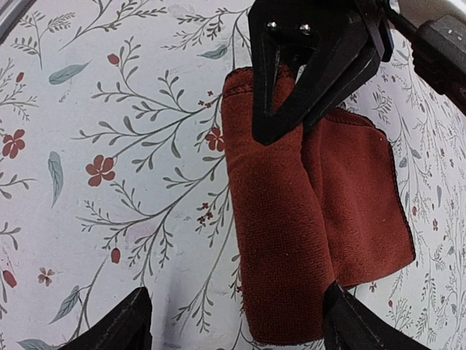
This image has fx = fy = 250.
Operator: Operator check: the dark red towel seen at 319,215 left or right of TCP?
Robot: right
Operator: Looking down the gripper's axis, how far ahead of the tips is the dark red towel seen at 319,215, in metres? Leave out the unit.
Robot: 0.028
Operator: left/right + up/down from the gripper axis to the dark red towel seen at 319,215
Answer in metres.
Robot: right by 0.038 / up by 0.023
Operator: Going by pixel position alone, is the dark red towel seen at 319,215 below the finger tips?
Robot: no
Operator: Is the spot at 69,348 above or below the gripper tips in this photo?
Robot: below
